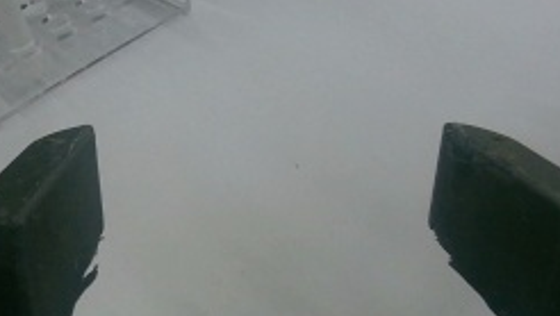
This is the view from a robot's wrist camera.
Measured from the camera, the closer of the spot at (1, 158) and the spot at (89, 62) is the spot at (1, 158).
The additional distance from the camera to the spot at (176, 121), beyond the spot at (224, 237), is 4.9 centimeters.
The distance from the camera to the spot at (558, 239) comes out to 7.5 centimeters.
